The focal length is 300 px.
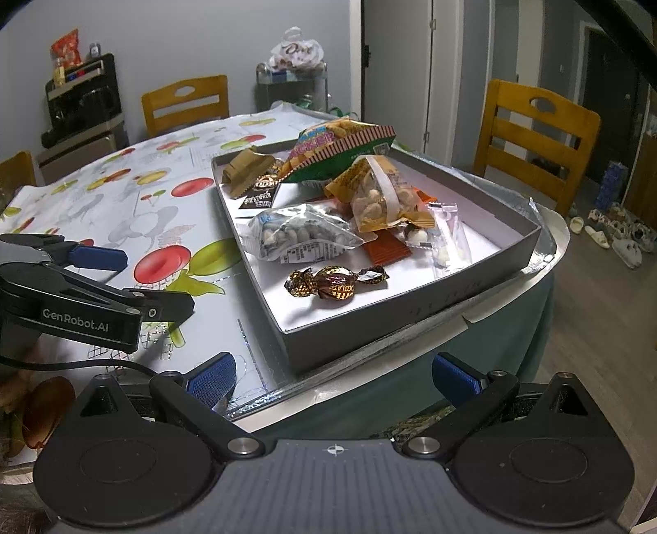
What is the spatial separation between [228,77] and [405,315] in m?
1.635

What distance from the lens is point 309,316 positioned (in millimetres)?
176

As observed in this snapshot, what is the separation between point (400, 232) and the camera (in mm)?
220

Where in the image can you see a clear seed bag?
(300, 236)

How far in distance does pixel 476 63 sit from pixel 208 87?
6.382 ft

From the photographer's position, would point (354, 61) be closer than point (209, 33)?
No

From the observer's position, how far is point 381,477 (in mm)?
46

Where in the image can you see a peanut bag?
(382, 192)

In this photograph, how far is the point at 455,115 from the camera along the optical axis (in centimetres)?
198.3

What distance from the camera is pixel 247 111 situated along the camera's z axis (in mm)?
1419

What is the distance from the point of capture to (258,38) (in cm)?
117.9

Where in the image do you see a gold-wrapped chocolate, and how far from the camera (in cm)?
(334, 281), 18.0 cm

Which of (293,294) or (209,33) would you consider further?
(209,33)

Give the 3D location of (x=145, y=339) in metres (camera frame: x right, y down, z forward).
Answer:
(-0.123, 0.038, 0.167)

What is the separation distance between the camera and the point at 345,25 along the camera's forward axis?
51.15 inches

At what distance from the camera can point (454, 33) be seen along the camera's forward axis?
5.109 ft

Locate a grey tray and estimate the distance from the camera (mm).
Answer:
(410,316), 155 mm

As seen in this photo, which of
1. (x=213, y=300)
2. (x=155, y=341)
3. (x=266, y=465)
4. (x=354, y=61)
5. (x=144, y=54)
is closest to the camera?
(x=266, y=465)

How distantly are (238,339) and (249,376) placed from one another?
0.027 metres

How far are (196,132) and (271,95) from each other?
3.116ft

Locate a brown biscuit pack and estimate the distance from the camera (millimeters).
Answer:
(246, 168), 298 millimeters

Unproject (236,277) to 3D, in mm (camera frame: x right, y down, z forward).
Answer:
(-71, -2, 210)

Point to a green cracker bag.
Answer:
[341, 151]
